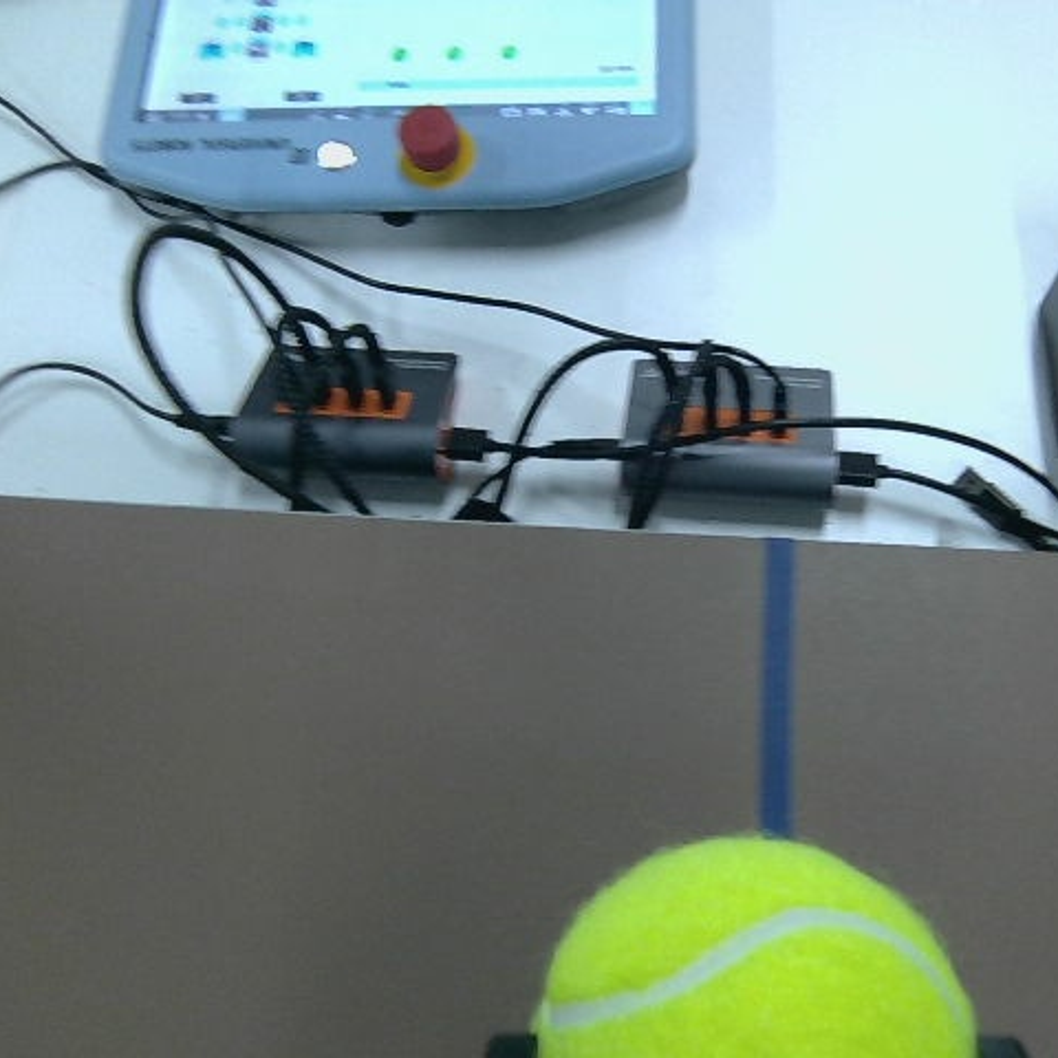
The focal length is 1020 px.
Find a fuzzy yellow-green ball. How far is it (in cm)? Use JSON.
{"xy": [732, 946], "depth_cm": 13.0}
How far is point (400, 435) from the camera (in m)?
0.446
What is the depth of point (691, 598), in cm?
34.5
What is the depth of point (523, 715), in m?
0.335
